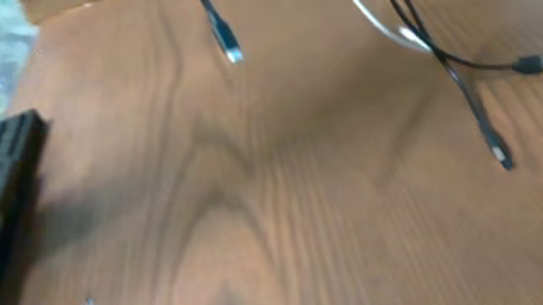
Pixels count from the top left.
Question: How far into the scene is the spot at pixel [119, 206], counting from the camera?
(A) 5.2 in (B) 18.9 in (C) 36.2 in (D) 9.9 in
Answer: (B) 18.9 in

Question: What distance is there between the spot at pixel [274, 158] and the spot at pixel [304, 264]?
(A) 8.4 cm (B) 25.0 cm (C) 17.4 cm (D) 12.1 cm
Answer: (D) 12.1 cm

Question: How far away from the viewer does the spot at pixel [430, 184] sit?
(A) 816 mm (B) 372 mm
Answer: (B) 372 mm

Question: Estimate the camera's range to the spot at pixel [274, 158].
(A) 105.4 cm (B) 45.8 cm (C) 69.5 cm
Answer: (B) 45.8 cm

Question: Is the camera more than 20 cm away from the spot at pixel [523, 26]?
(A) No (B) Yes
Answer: (B) Yes

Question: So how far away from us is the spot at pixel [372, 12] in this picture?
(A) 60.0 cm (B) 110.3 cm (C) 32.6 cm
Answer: (A) 60.0 cm

